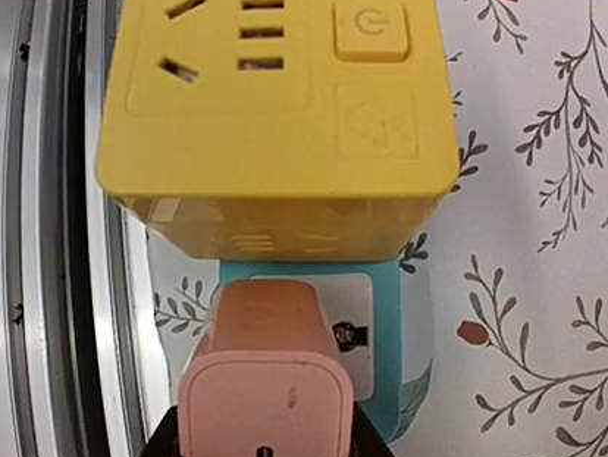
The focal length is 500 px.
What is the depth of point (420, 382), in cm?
14.3
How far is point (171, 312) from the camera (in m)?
0.164
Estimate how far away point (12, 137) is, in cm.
19.8
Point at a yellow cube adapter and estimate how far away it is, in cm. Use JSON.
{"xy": [279, 119], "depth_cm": 7.9}
